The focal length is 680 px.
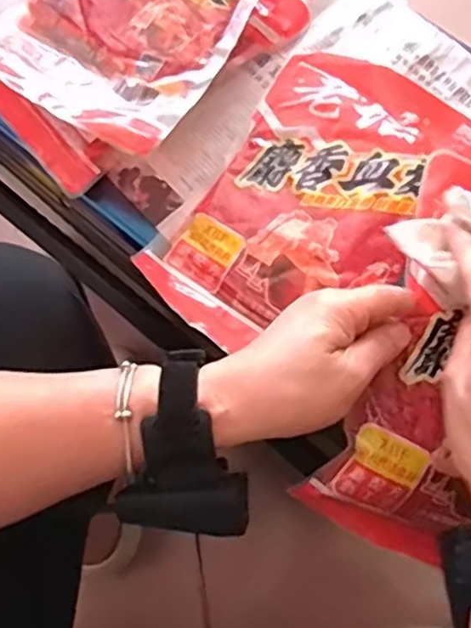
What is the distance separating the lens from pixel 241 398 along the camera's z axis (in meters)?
0.349

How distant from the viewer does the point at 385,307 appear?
39.1cm

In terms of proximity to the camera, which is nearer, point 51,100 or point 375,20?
point 51,100

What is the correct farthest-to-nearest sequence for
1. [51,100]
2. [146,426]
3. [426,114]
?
[426,114], [51,100], [146,426]

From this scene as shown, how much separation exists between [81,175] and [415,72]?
0.889 feet

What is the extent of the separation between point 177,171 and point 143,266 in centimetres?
8.5

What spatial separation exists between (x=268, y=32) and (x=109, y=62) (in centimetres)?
13.6

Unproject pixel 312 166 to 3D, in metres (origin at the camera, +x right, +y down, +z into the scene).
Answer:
(0.057, -0.109, 0.493)

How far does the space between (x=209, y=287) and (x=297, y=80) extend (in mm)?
176

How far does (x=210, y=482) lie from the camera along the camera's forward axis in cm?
36.9

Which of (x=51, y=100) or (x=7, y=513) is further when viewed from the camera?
(x=51, y=100)

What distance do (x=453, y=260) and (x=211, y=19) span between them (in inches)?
10.30

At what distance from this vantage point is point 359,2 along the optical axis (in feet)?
1.791

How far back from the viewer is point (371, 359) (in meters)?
0.375

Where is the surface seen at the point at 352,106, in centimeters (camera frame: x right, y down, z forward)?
(8.7, -15.5, 49.9)

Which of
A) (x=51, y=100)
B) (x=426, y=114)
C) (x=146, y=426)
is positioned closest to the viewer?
(x=146, y=426)

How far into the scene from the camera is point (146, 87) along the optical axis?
0.475 m

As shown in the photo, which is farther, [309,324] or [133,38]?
[133,38]

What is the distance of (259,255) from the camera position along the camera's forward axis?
0.476 meters

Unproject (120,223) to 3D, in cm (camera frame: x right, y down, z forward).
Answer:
(-9.0, -7.1, 52.5)

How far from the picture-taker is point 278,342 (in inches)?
14.35

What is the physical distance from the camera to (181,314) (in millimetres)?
468

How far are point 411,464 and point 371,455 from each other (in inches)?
0.96
